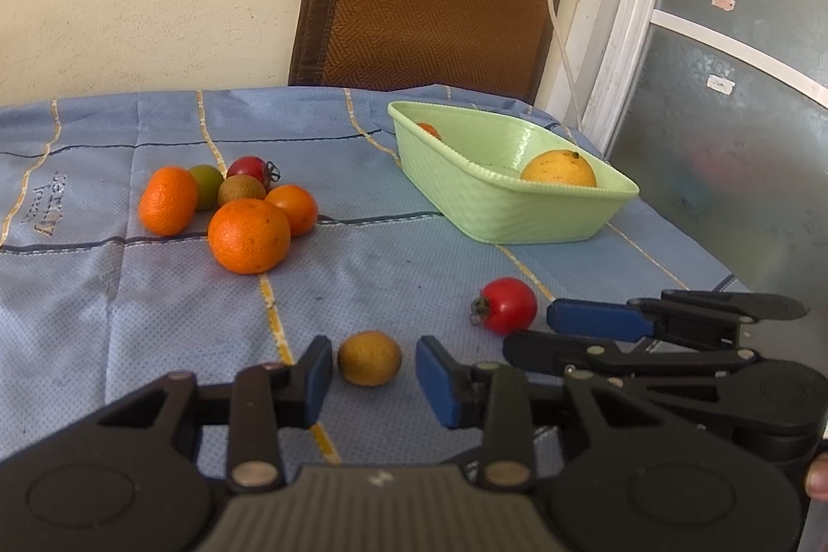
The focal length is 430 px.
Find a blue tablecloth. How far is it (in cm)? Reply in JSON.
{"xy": [84, 301], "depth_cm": 15.8}
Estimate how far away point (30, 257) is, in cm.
17.0
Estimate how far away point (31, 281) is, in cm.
15.6
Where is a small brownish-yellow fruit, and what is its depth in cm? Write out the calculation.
Location: (368, 358)
Opposite edges: (369, 330), (369, 387)
Size in pixels = 387 - 330 = 57 px
Real size ~ 2.1 cm
Depth = focal length * real size / size in pixels = 430 * 2.1 / 57 = 15.8 cm
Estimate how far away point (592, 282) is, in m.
0.264
